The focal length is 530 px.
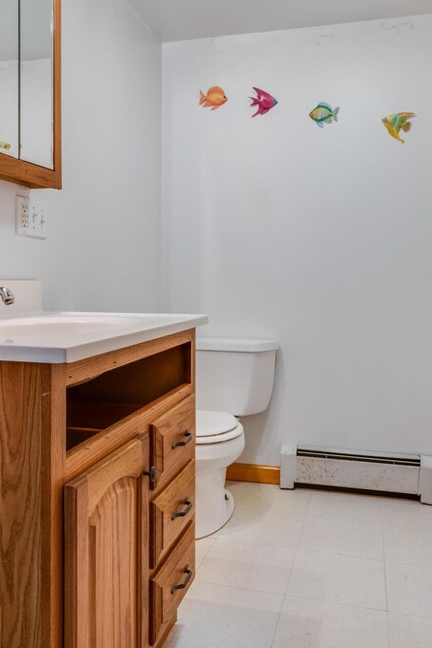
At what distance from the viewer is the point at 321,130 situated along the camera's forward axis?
2.45 meters

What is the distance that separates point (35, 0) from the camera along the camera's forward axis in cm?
146

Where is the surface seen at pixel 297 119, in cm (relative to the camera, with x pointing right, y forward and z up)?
(39, 247, 98)

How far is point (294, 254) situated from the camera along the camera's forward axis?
254 centimetres

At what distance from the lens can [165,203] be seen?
2687 mm

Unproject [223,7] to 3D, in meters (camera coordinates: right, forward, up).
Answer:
(0.03, 2.23, 1.39)

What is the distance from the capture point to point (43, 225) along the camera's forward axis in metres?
1.66

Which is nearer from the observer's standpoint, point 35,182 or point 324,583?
point 35,182

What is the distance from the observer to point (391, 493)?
96.2 inches

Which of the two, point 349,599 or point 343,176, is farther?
point 343,176

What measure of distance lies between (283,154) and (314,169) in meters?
0.17

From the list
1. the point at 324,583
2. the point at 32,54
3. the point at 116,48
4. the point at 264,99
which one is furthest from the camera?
the point at 264,99

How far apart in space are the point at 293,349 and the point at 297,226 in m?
0.59

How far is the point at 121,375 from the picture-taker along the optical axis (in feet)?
4.66

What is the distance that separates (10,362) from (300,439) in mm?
1945

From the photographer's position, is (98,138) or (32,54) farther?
(98,138)

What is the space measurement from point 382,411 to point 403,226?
861mm

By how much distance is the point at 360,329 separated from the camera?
2.49 metres

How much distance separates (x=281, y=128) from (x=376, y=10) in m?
0.64

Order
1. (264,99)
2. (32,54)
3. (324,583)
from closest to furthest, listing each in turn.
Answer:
1. (32,54)
2. (324,583)
3. (264,99)

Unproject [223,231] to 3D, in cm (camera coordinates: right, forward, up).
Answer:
(4, 262, 47)

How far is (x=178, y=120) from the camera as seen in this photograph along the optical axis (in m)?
2.63

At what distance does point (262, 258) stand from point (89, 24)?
125 cm
